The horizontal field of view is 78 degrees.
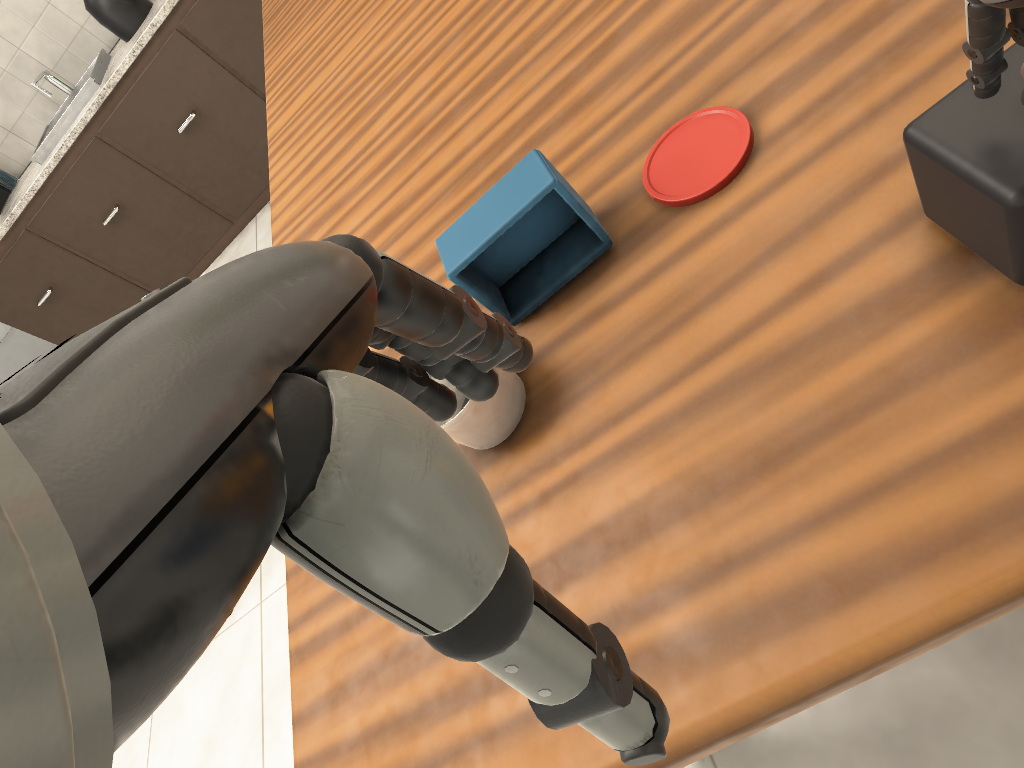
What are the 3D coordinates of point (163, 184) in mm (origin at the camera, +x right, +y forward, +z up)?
(-1811, 3309, 1036)

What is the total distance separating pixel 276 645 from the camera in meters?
1.902

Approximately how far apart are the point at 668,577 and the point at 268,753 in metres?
1.736

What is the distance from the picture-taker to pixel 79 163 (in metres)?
3.130

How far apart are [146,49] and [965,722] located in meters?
3.626

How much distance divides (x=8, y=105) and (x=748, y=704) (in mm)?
4484

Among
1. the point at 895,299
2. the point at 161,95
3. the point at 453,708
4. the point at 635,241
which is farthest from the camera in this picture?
the point at 161,95

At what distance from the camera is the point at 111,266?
3.545 meters

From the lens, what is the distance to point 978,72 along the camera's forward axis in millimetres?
311

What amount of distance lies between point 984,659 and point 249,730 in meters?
1.793

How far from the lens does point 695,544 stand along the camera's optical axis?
0.441m

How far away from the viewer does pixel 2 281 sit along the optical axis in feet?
11.279

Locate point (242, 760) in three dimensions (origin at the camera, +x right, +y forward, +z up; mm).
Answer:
(-756, 1786, -1056)

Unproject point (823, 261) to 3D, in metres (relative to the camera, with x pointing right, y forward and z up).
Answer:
(0.229, 0.469, 0.090)

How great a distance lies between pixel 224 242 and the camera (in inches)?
143.26

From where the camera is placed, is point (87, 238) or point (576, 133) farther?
point (87, 238)

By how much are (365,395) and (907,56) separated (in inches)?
23.17

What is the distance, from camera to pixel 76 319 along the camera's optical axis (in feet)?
12.184

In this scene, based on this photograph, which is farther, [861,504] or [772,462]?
[772,462]

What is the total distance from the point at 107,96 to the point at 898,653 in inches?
143.55

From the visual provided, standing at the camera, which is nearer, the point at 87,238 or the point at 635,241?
the point at 635,241

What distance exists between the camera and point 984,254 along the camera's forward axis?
388 mm

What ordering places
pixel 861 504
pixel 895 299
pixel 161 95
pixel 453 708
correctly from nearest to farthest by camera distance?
pixel 861 504
pixel 895 299
pixel 453 708
pixel 161 95
